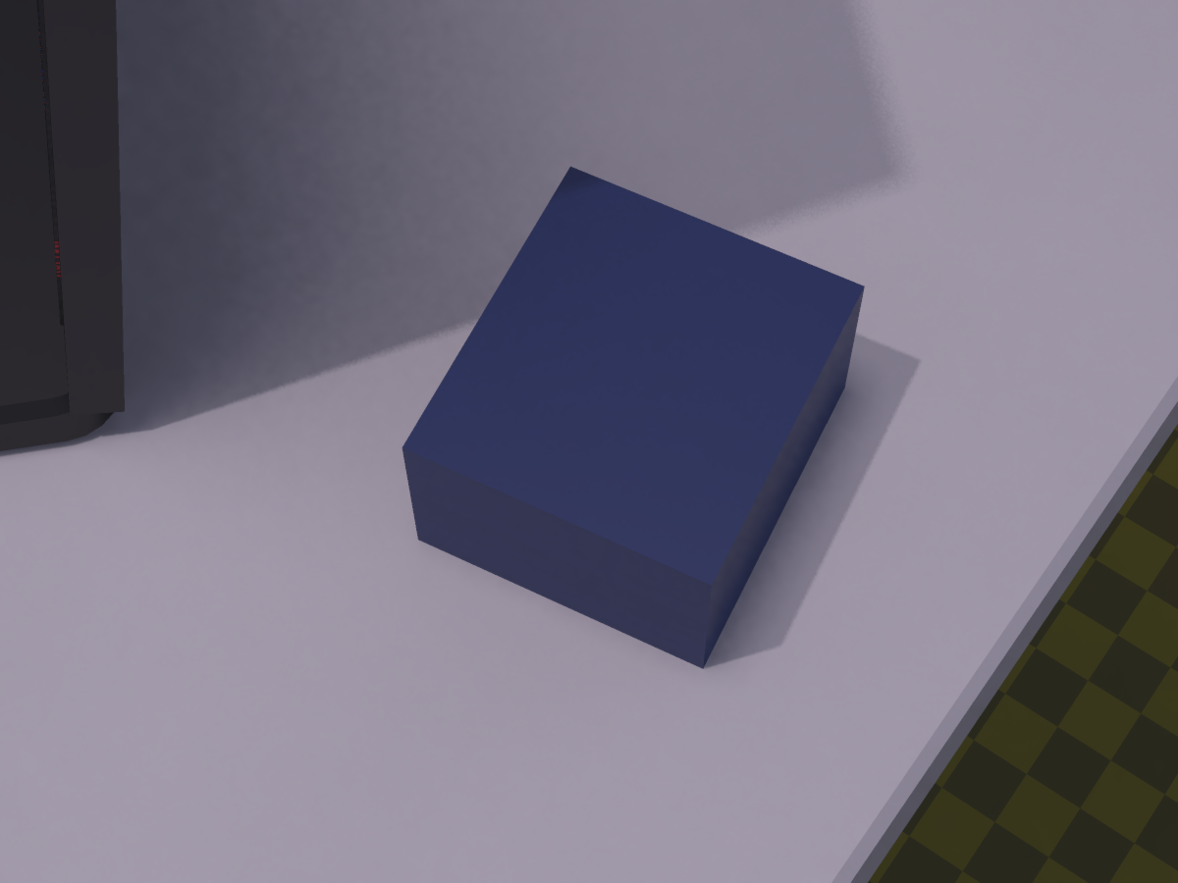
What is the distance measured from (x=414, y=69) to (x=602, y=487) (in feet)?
0.336

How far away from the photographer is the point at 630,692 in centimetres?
32.5

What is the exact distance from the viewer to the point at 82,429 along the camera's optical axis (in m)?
0.341

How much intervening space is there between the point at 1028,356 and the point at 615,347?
73 millimetres

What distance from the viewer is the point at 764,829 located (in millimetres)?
316

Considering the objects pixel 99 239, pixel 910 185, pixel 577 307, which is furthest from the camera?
pixel 910 185

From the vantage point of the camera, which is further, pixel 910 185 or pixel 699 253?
pixel 910 185

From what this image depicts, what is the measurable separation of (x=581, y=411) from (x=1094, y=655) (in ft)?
3.103

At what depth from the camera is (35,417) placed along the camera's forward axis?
0.335 m

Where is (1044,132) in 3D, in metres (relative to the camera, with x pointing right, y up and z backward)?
(0.075, 0.051, -0.370)

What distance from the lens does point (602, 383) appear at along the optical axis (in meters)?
0.314

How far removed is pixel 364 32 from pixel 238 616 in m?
0.107

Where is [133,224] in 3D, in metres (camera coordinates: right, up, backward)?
(-0.073, 0.035, -0.363)

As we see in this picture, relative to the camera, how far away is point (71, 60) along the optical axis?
264mm

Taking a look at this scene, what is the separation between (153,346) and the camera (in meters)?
0.352

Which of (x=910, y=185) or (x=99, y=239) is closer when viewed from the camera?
(x=99, y=239)

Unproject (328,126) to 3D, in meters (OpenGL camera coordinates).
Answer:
(-0.043, 0.052, -0.371)

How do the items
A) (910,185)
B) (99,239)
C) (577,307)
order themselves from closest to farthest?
(99,239) < (577,307) < (910,185)

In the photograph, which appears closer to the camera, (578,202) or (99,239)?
(99,239)

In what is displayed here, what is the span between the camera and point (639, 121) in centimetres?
37.1

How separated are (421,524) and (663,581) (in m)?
0.043

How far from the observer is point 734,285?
1.055 feet

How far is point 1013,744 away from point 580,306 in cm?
91.4
